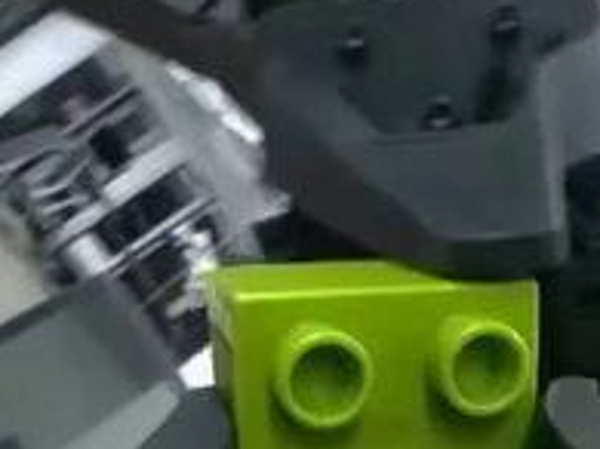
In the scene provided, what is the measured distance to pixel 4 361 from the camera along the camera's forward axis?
2.177 m

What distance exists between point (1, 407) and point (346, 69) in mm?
2127

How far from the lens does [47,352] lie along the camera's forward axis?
7.169 feet

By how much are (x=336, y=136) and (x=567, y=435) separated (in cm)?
5.7

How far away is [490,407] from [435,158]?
3.7 cm

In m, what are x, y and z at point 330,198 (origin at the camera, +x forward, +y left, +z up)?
(0.130, -0.004, 0.003)

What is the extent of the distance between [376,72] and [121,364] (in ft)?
6.828

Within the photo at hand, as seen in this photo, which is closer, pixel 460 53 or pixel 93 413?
pixel 460 53

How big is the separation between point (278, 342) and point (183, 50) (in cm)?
25.5

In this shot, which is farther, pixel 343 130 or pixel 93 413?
pixel 93 413

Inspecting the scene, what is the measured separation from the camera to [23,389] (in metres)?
2.159

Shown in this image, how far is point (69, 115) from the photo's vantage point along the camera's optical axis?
477.0 cm

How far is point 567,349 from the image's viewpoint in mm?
191

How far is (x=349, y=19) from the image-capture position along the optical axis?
0.161 metres

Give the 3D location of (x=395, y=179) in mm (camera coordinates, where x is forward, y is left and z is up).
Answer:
(117, -11, 5)

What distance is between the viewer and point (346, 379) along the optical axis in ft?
0.318

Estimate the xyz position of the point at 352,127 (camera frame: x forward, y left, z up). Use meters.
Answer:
(0.136, -0.007, 0.013)

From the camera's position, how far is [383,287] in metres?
0.099

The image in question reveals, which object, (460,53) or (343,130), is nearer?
(343,130)

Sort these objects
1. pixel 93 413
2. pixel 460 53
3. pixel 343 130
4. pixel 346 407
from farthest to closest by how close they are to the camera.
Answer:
pixel 93 413 → pixel 460 53 → pixel 343 130 → pixel 346 407

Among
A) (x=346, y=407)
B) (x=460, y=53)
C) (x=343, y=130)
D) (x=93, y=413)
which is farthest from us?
(x=93, y=413)

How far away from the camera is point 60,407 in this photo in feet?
7.064

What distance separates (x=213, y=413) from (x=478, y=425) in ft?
0.086
